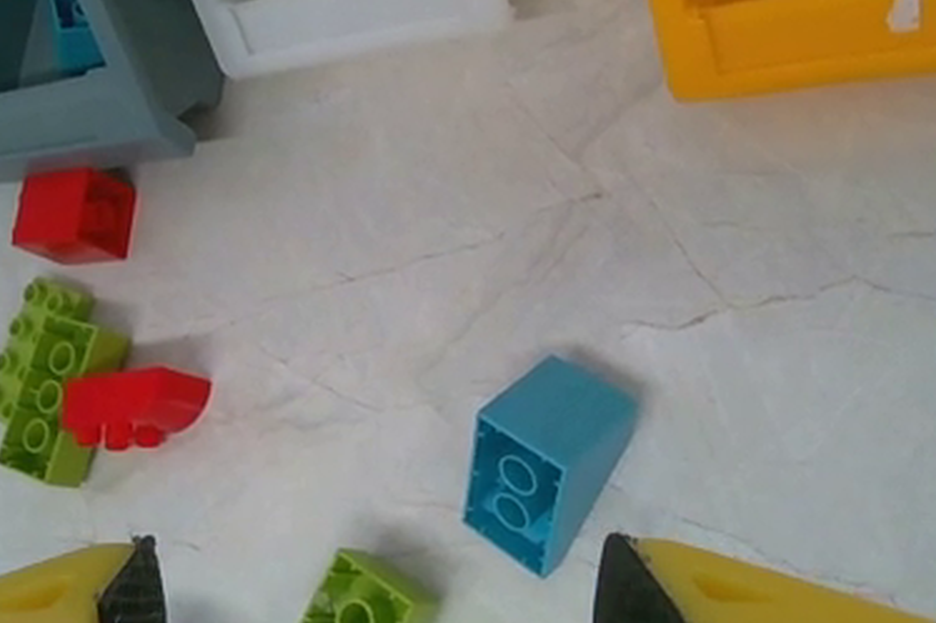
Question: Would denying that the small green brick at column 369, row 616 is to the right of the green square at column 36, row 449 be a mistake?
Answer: yes

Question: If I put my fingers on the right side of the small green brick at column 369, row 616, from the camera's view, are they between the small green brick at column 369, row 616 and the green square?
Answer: no

